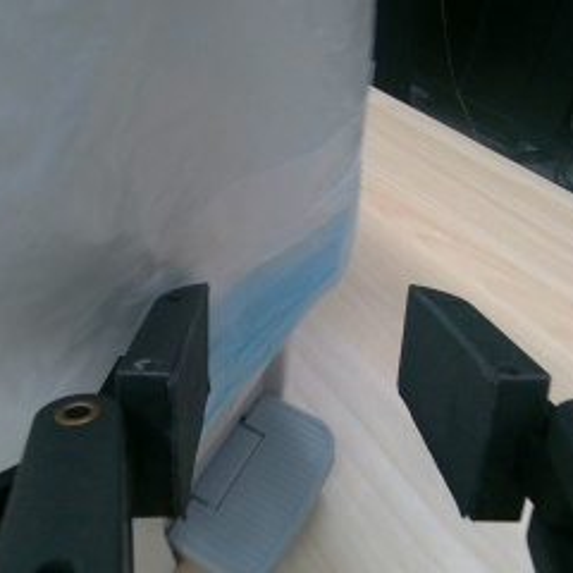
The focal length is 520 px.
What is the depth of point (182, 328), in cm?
8.7
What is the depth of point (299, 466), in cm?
22.4
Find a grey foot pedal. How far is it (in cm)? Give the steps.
Location: (256, 485)
Opposite edges: (211, 463), (304, 521)
Size in the image = √((304 − 211)² + (521 − 463)²) = 110 px
True size ≈ 4.6 cm
Distance = focal length × true size / size in the image = 520 × 4.6 / 110 = 21.7 cm
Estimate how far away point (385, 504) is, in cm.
21.4
